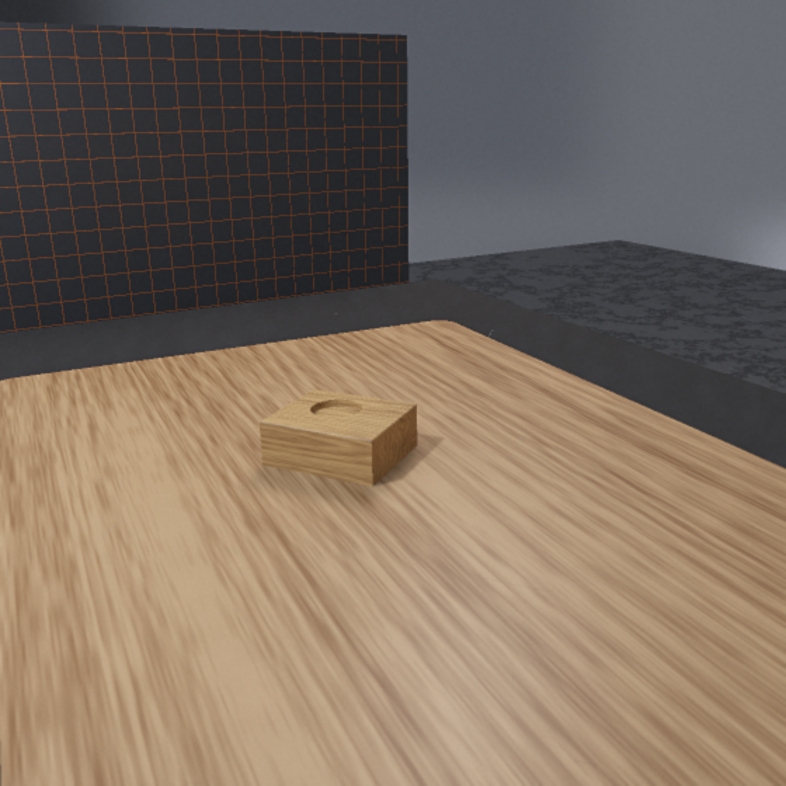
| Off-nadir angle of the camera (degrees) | 70 |
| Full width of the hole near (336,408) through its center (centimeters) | 3.0 |
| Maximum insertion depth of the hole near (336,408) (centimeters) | 0.5 |
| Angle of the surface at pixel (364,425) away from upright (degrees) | 90 |
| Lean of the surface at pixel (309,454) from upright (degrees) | 0 |
